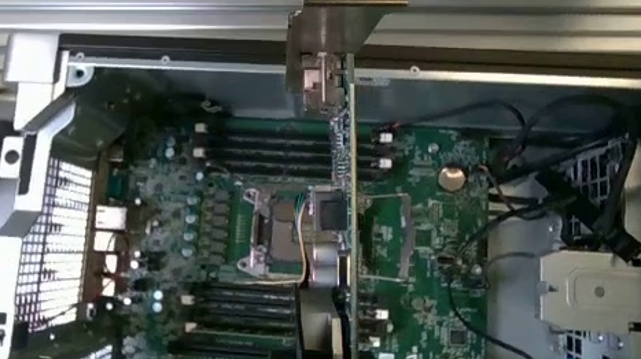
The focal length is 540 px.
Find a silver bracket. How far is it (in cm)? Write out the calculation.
Location: (592, 291)
Edges: (610, 331), (614, 255)
Apparent span = √((614 − 610)² + (331 − 255)²) = 76 px
Physical span ≈ 4.7 cm
Depth = focal length × physical span / apparent span = 540 × 4.7 / 76 = 33.4 cm
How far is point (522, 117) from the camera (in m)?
0.358
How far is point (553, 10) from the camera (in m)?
0.466
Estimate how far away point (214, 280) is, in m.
0.430
